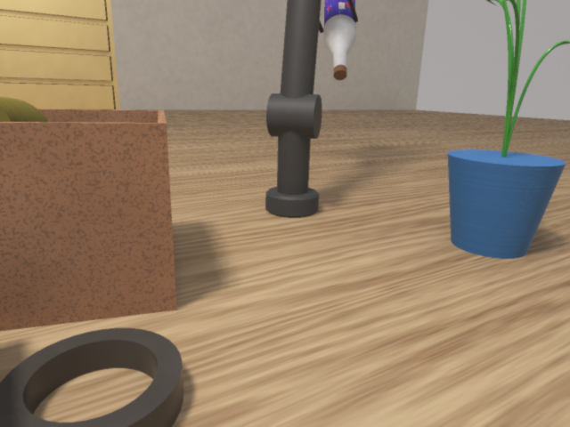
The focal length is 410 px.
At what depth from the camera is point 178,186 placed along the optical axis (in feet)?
2.806

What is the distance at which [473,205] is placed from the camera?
513 mm

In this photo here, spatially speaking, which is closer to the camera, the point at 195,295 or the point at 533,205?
the point at 195,295

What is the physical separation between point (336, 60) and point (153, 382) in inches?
32.35

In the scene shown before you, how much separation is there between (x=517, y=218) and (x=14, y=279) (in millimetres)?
530

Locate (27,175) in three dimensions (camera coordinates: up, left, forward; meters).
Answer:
(0.029, 0.197, 0.312)

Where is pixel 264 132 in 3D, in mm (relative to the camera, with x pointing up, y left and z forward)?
(401, 103, 2010)

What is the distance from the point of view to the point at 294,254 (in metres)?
0.515

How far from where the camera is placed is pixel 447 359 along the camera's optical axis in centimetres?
31.9

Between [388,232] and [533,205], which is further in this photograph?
[388,232]

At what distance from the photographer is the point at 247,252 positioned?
519mm

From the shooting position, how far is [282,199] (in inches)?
25.75

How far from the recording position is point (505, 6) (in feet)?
1.594

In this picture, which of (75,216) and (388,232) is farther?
(388,232)

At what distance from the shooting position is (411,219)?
2.213ft

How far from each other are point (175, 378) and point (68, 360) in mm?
84

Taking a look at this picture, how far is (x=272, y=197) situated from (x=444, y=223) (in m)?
0.279

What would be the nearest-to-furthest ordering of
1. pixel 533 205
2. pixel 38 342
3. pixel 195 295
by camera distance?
1. pixel 38 342
2. pixel 195 295
3. pixel 533 205

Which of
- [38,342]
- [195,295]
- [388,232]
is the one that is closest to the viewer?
[38,342]

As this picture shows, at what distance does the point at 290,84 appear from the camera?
629mm

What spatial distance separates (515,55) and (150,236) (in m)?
0.460

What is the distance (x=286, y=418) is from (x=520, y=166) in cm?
38.7

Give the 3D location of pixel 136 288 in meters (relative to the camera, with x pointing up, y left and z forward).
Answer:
(-0.067, 0.131, 0.362)
